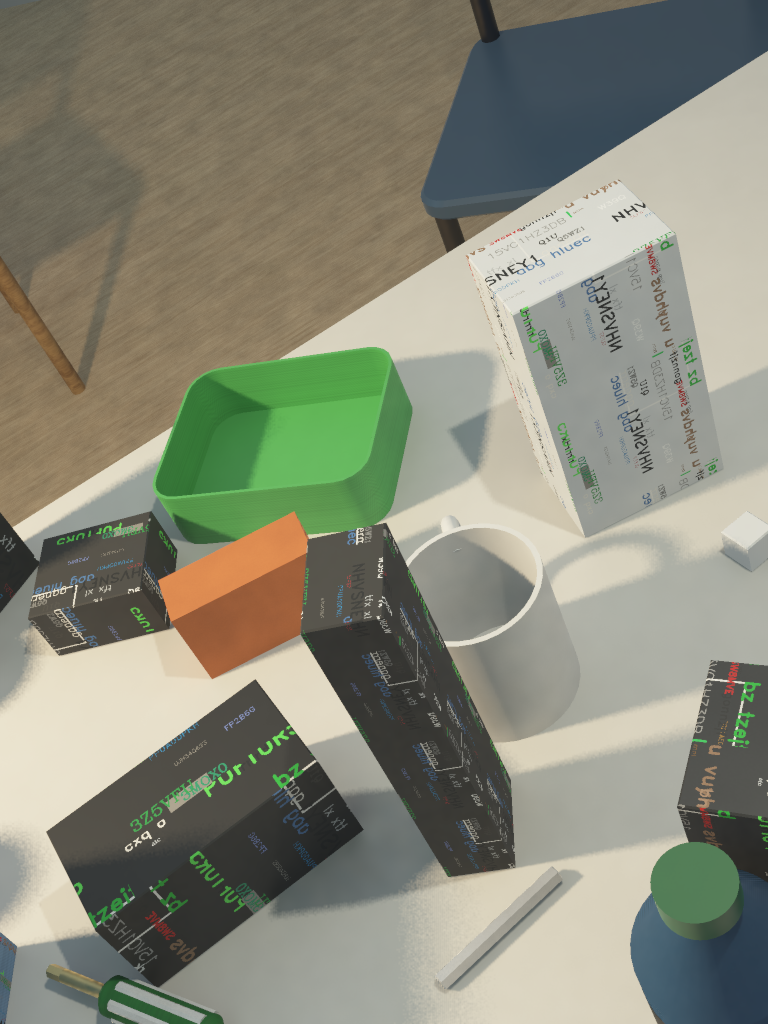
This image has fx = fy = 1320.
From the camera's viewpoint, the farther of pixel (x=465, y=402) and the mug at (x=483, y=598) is pixel (x=465, y=402).
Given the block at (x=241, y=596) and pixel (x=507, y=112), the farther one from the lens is pixel (x=507, y=112).
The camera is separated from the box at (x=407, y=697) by 55 cm.
